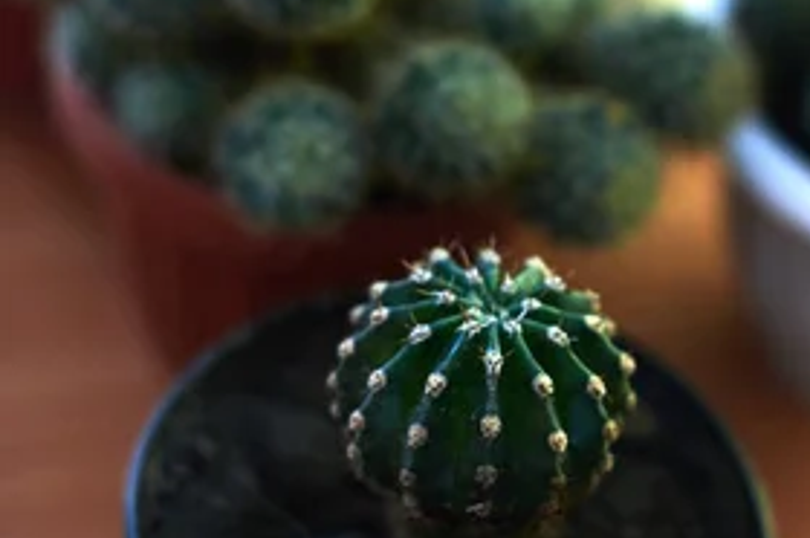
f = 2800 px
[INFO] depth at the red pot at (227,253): 19 inches
